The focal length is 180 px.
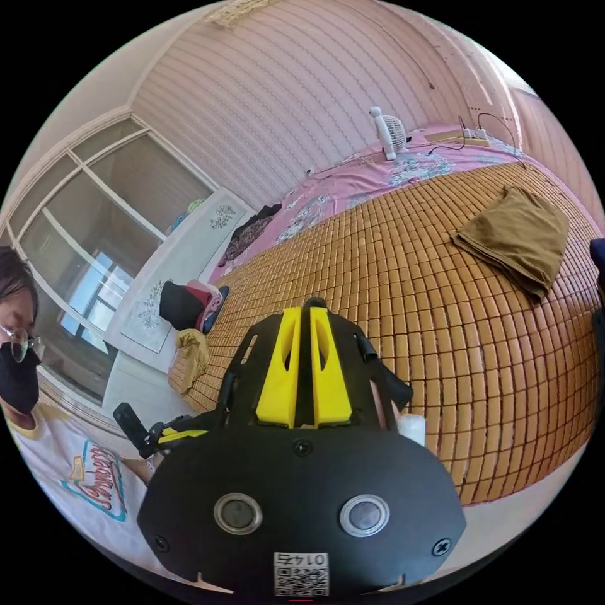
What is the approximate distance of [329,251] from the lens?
0.530 metres

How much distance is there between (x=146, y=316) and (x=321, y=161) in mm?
1895

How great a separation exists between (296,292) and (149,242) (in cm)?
149.2

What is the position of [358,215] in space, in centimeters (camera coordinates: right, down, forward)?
(18.8, -32.2, 54.5)

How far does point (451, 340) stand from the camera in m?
0.209

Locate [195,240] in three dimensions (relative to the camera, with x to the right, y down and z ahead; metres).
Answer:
(-0.936, -0.592, 1.301)

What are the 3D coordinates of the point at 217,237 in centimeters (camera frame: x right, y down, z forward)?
(-79.9, -66.3, 145.4)

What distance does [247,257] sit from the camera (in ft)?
3.395

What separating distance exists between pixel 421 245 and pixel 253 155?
1.810 metres

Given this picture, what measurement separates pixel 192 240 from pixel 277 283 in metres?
1.194

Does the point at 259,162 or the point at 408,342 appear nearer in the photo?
the point at 408,342

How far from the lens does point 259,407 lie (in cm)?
6.0

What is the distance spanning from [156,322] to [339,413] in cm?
139.5

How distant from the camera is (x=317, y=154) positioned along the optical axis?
122.9 centimetres

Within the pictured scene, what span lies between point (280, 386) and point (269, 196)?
6.769 feet

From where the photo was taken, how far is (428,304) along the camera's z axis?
10.28 inches

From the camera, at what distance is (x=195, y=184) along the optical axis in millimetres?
1483

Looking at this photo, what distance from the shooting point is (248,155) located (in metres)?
1.299

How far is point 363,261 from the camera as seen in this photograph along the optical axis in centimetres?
41.4

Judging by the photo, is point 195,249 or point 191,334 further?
point 195,249

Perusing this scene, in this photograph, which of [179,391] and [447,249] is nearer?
[447,249]

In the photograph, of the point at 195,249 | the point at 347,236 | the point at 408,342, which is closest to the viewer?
the point at 408,342

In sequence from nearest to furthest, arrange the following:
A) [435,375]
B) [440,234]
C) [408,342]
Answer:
[435,375]
[408,342]
[440,234]
